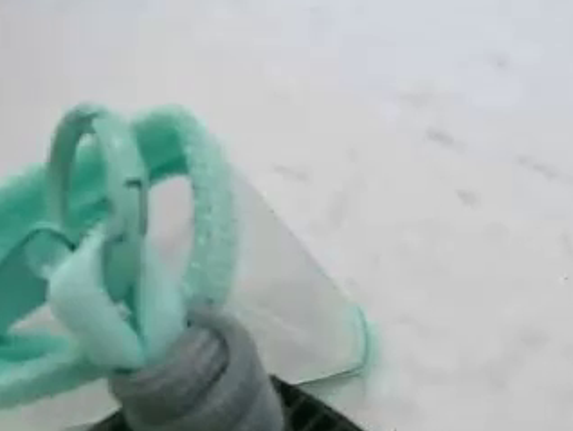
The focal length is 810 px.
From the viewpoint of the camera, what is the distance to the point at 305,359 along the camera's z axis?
0.309 metres

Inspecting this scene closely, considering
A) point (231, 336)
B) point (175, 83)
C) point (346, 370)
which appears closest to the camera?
point (231, 336)

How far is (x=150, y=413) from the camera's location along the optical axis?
0.098 m

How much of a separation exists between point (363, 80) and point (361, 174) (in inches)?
2.04

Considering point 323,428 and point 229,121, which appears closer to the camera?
point 323,428

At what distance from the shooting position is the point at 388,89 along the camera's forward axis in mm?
372

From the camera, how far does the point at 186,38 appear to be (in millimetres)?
418

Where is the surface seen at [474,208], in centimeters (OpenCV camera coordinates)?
(7.5, -0.3, 33.0)

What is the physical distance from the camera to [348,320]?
31.5 centimetres

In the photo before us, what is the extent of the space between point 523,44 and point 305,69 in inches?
3.85

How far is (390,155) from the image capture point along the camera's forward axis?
0.353 m

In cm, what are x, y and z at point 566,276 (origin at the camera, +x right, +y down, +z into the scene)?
(10.4, 2.3, 30.6)

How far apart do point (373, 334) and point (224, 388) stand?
0.218m

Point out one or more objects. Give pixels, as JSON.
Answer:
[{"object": "zip slider", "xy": [20, 289]}]

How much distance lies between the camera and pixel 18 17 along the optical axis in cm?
45.4

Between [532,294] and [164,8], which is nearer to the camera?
[532,294]

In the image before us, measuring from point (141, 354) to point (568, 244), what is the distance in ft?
0.817

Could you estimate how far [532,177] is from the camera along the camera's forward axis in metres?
0.332
